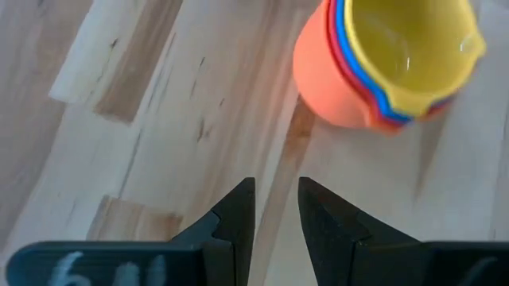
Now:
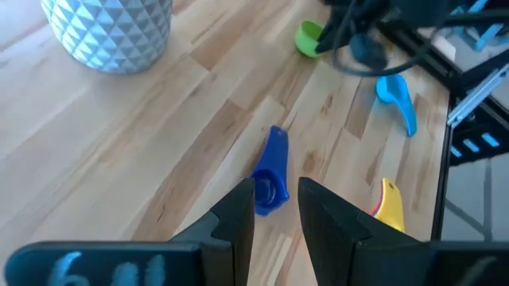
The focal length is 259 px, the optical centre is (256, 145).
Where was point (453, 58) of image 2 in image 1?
out of view
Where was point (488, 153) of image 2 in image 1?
out of view
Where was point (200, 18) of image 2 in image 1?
out of view
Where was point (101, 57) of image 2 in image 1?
out of view
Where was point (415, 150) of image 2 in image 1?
out of view
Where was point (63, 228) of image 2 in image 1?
out of view
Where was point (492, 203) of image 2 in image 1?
out of view
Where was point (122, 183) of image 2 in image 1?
out of view
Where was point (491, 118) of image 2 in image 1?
out of view
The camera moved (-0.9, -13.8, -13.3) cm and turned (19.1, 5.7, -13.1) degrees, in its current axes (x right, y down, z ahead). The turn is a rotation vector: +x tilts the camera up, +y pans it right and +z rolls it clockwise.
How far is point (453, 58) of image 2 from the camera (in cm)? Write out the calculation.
Match in image 1: out of view, so can't triangulate
Depth ≈ 61.6 cm
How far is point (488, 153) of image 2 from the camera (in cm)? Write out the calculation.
Match in image 1: out of view, so can't triangulate
Depth ≈ 67.4 cm
